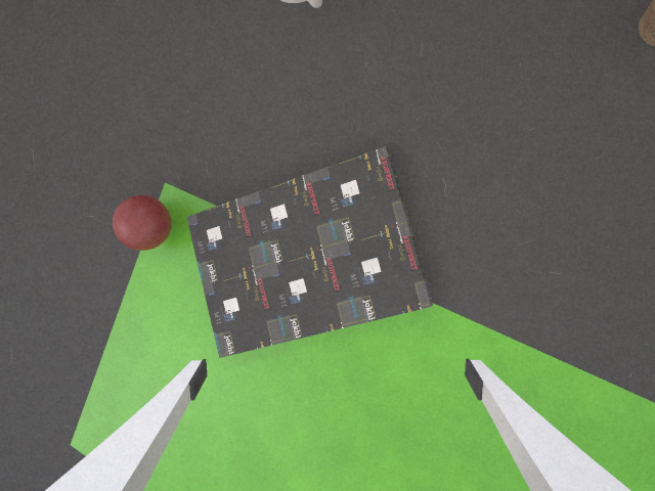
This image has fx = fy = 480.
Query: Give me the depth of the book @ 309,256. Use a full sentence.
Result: Seen from the camera, the book @ 309,256 lies at a depth of 0.431 meters.
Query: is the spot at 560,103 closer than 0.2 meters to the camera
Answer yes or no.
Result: No
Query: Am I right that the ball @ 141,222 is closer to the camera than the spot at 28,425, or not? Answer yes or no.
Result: Yes
